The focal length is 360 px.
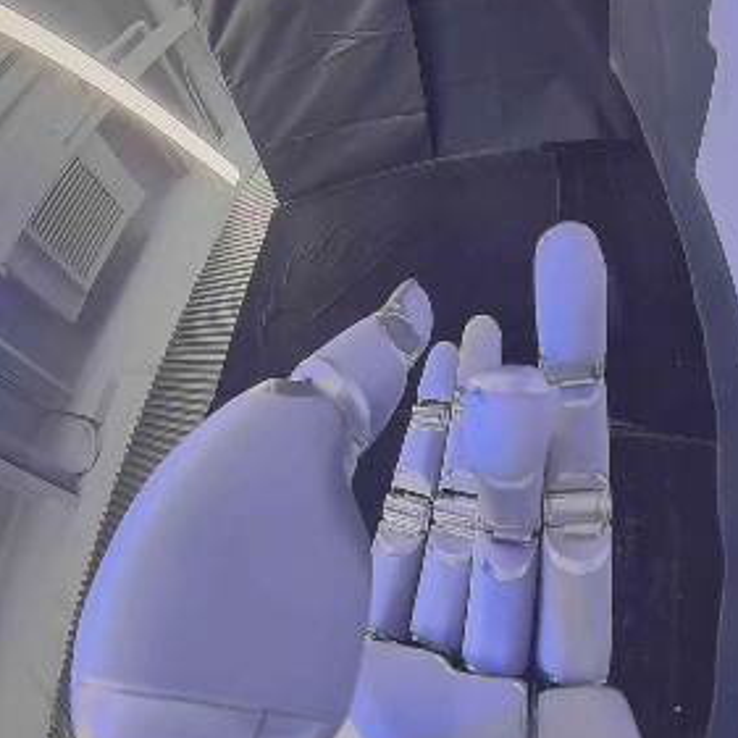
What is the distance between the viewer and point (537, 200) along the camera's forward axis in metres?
0.92

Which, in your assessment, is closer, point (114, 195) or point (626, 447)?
point (626, 447)

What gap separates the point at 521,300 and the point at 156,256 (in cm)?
177.0

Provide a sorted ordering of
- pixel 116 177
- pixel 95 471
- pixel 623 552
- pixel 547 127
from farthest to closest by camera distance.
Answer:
pixel 116 177, pixel 95 471, pixel 547 127, pixel 623 552

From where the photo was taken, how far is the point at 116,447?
1200 mm

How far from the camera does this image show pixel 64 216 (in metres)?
1.27

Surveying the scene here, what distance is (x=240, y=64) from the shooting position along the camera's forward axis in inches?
39.87

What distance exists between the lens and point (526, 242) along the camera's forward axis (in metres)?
0.87

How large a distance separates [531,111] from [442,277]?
21.43 inches

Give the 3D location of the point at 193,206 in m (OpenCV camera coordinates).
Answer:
(-0.979, -0.773, 1.817)

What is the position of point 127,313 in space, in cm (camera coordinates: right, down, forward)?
(-120.1, -25.9, 153.0)

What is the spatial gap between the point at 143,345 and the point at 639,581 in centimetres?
182.9

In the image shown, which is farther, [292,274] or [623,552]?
[292,274]

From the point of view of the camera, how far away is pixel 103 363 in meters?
1.42

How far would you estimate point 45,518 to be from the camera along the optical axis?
1.10m

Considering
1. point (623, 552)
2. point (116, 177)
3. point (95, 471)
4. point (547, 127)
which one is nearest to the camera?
point (623, 552)

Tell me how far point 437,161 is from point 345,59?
393 millimetres

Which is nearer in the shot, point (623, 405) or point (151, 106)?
point (623, 405)

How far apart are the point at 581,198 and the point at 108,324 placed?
80.11 inches

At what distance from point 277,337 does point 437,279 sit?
47.9 cm

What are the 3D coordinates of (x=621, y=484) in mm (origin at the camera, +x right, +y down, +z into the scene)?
(510, 166, 599)

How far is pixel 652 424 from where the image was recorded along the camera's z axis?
617 mm

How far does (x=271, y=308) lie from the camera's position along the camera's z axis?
110.5 centimetres
